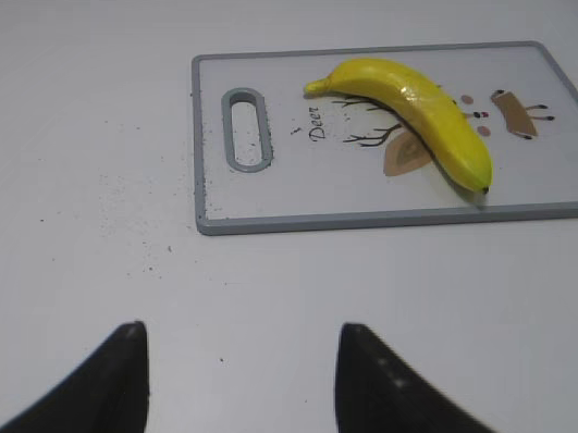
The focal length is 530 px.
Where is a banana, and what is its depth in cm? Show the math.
Location: (419, 101)
Edge pixels: (337, 67), (490, 159)
Size in pixels = sqrt((490 - 337)**2 + (159 - 67)**2) = 179 px
True size ~ 15.9 cm
Distance = focal length * true size / size in pixels = 530 * 15.9 / 179 = 47.1 cm
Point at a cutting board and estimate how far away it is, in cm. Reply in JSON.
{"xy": [289, 161], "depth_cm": 45.6}
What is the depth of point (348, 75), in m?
0.485
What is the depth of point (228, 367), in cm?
34.7
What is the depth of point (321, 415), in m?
0.325
